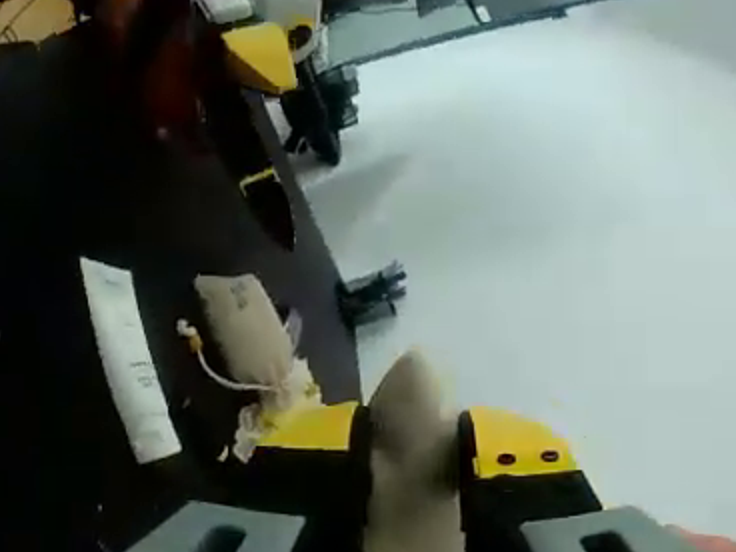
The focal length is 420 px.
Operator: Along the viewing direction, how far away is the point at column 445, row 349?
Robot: 0.794 m
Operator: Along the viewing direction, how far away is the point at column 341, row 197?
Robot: 1.279 m
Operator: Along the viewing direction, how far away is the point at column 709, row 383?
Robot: 0.532 m
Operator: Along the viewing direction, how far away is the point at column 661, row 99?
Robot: 1.143 m
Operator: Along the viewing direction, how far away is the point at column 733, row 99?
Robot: 1.004 m
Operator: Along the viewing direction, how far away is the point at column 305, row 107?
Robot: 1.288 m
